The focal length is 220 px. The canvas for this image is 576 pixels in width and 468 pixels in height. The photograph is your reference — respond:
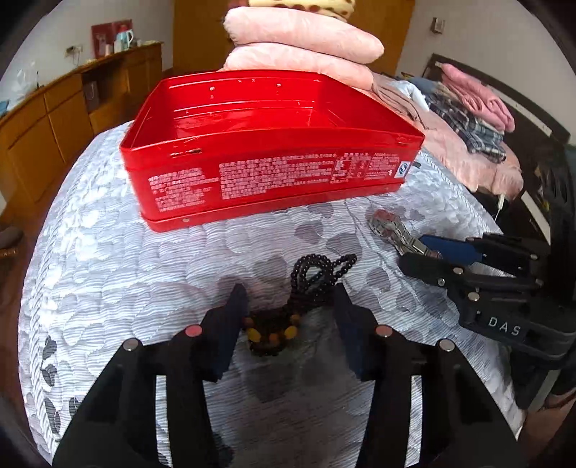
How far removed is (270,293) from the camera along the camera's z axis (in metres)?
0.128

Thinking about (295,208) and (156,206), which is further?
(295,208)

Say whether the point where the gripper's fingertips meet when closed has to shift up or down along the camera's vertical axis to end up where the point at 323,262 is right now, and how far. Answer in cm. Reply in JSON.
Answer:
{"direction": "up", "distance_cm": 1.9}

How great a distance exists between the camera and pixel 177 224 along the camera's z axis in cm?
14.2

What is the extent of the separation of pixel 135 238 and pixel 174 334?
8.0cm

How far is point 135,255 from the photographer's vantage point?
127 millimetres

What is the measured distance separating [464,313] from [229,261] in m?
0.143

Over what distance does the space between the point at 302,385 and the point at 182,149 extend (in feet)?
0.457

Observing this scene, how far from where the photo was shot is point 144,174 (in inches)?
4.03

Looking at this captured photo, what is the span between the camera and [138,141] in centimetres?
11.9

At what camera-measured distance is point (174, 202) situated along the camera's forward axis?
0.415 ft

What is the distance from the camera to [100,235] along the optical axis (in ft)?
0.425

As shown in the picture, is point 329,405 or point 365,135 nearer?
point 329,405

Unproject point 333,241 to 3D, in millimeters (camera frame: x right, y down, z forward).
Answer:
(32, 3, 159)

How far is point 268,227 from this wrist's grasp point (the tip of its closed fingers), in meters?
0.053

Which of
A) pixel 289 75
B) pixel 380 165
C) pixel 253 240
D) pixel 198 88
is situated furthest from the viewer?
pixel 289 75

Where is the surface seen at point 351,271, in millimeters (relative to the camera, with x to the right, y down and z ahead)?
(42, 24, 145)

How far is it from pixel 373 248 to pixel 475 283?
3.30 inches

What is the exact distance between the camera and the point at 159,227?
13.7 centimetres

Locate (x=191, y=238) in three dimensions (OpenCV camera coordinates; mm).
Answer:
(-68, 1, 144)

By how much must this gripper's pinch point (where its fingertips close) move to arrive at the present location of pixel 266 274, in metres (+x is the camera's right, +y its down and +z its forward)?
(-0.014, -0.012, 0.005)

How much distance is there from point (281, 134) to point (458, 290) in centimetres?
13.8

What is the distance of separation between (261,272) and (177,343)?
0.076 m

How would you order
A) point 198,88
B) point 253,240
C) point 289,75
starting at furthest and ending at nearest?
1. point 289,75
2. point 198,88
3. point 253,240

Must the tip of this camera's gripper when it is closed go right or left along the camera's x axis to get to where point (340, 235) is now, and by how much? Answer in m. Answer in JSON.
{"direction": "right", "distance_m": 0.038}

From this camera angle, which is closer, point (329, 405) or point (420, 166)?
point (329, 405)

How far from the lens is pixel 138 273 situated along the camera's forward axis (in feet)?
0.393
